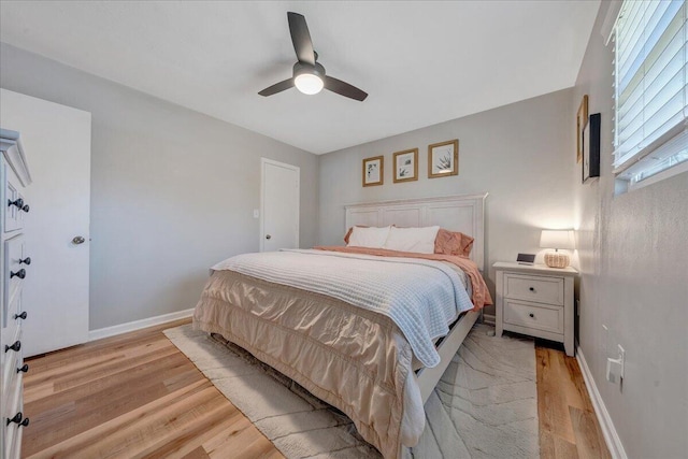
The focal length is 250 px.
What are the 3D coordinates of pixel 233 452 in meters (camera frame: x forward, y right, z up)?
(1.14, -0.49, -1.00)

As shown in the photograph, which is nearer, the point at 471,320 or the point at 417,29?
the point at 417,29

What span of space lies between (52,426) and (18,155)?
1.40 meters

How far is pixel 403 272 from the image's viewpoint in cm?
151

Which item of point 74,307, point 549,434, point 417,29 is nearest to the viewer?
point 549,434

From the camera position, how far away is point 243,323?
6.11 feet

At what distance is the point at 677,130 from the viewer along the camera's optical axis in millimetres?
708

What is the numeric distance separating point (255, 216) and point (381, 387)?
292cm

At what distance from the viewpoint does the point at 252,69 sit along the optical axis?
6.97 ft

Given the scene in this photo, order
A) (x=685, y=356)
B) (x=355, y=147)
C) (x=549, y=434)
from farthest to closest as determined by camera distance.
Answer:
(x=355, y=147) → (x=549, y=434) → (x=685, y=356)

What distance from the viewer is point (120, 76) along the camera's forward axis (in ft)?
7.39

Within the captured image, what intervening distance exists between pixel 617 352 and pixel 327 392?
1.35m

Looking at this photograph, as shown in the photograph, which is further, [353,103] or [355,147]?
[355,147]

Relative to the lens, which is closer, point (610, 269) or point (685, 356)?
point (685, 356)

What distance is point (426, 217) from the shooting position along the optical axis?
3.15 m

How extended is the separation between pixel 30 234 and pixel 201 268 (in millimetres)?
1333

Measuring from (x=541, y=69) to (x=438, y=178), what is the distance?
135 cm

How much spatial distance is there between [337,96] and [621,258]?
2.42 metres

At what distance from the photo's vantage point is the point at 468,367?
180 centimetres

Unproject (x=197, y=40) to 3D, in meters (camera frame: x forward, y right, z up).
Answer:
(1.81, -1.05, 1.35)

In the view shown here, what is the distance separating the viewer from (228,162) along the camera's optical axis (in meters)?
3.16

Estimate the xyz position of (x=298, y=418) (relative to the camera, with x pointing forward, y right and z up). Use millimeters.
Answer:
(1321, -238, -988)

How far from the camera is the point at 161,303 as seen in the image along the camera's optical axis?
8.68 ft
